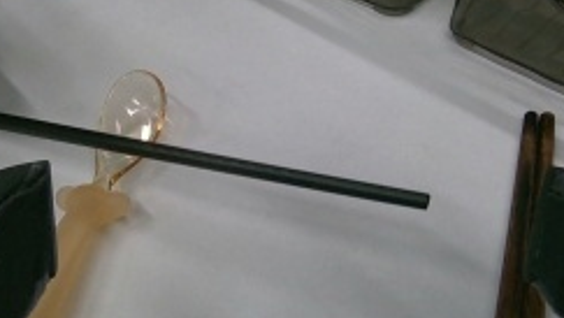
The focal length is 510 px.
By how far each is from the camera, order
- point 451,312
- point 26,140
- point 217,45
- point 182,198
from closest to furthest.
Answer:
point 451,312, point 182,198, point 26,140, point 217,45

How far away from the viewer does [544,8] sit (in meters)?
0.179

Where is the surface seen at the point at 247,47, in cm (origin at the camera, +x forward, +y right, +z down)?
(22.2, -1.6, -5.0)

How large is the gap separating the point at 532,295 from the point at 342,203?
0.191ft

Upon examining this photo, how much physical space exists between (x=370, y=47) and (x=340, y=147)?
5.8 cm

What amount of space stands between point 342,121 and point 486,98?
0.054 metres

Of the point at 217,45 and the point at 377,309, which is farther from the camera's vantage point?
the point at 217,45

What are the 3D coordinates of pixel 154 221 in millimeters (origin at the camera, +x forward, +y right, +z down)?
(167, -43, 21)

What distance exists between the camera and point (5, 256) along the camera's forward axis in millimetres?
68

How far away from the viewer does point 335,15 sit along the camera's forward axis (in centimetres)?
23.3

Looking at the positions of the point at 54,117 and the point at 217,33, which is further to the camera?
the point at 217,33

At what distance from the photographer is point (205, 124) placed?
0.194 metres

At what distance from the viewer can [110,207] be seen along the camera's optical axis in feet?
0.543

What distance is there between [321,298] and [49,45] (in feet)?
0.586

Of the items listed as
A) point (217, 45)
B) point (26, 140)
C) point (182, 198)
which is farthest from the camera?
point (217, 45)

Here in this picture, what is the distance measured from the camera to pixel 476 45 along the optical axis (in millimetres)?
212

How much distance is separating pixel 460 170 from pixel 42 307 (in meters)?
0.138

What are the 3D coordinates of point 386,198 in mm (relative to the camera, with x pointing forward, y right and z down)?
(161, 32, 12)

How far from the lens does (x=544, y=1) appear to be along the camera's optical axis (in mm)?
177

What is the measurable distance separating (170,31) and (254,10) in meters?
0.041

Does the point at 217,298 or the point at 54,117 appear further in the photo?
the point at 54,117

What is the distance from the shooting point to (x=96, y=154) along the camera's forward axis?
18.3 centimetres

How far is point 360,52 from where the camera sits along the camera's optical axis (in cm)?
21.5
